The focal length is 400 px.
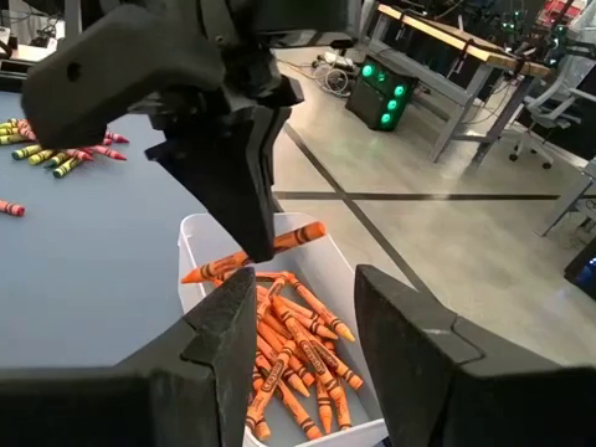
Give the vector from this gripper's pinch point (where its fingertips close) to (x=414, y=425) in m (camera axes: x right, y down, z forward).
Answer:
(0.019, 0.019, -0.037)

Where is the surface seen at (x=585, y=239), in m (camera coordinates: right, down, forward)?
(1.918, 0.103, 2.839)

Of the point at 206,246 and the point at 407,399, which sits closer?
the point at 407,399

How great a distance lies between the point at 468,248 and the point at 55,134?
93.49 inches

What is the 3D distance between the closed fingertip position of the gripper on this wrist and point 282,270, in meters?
0.276

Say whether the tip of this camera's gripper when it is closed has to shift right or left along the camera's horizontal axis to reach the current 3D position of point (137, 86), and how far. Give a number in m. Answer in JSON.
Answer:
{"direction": "left", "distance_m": 0.049}

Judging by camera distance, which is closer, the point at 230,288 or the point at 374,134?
the point at 230,288

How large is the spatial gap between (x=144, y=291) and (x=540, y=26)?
11.709 feet

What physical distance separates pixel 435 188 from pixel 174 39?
2.849 m

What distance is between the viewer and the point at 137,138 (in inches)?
19.83

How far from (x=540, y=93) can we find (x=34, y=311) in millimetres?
3984

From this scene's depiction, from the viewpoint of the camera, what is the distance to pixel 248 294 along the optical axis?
88mm

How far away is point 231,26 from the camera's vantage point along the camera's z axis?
6.84 inches

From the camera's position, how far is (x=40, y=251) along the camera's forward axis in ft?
1.032

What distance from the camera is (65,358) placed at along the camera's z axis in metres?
0.255

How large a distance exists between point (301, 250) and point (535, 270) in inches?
92.15

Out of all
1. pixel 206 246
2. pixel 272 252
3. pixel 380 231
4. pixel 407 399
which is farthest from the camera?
pixel 380 231

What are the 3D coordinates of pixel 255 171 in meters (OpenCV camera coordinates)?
(-0.021, -0.025, 0.197)

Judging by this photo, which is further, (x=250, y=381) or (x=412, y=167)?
(x=412, y=167)

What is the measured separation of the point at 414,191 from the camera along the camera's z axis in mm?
2639

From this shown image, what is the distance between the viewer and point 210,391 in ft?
0.195

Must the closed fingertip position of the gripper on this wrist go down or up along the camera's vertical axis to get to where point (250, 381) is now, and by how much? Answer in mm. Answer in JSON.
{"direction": "down", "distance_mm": 20}

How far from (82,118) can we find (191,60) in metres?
0.039

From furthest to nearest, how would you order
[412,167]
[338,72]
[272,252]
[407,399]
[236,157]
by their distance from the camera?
[338,72] > [412,167] > [272,252] > [236,157] > [407,399]

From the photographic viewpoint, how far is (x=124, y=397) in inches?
1.32

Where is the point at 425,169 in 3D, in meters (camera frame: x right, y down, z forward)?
(0.922, -0.397, 3.010)

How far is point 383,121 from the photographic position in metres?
3.349
